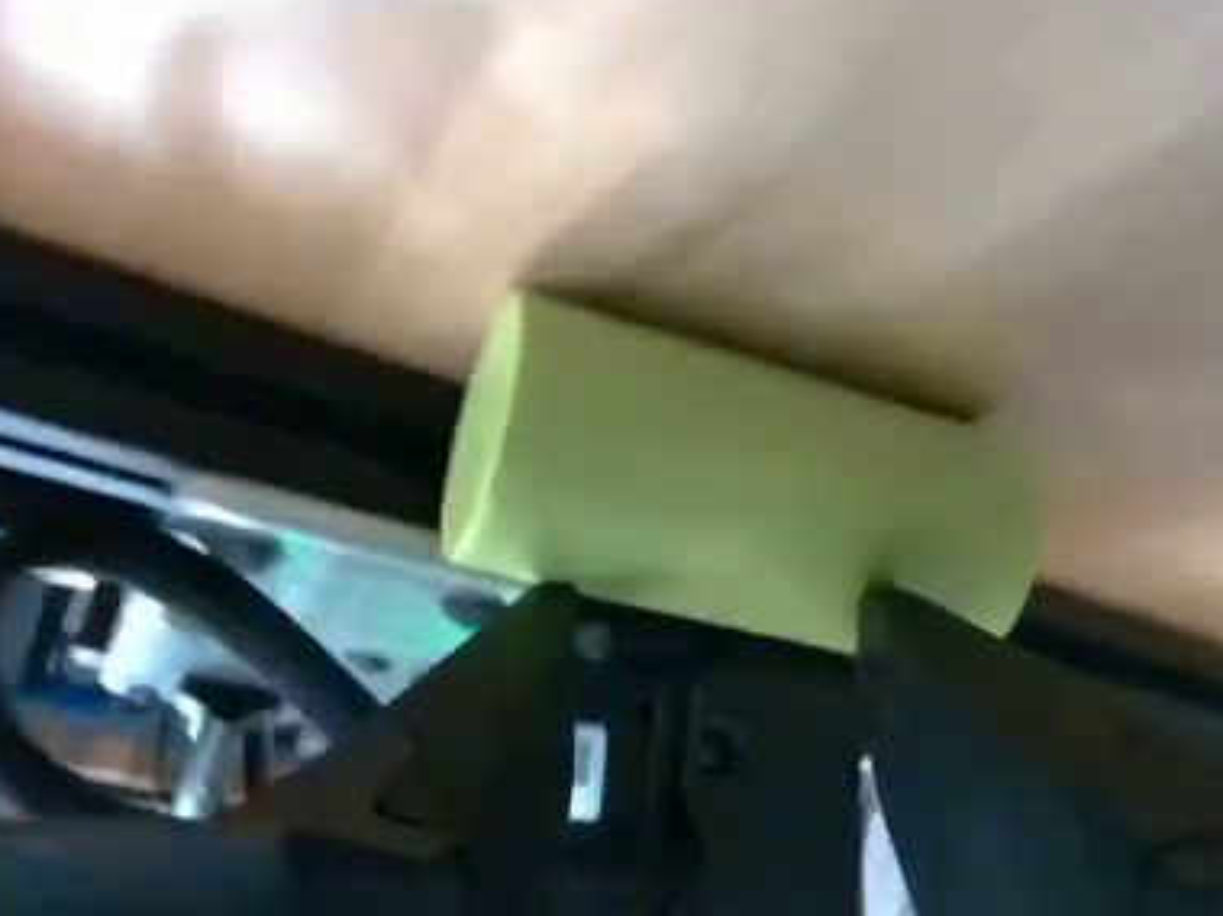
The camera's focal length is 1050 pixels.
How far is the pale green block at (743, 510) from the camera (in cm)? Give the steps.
Real size: about 2.7 cm
Opposite edges: (714, 620), (781, 371)
Apparent size = sqrt((781 - 714)^2 + (620 - 371)^2) = 258 px
Distance = focal length * real size / apparent size = 1050 * 2.7 / 258 = 11.0 cm
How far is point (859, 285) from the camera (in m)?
0.102
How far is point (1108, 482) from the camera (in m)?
0.134
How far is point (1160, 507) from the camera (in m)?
0.139
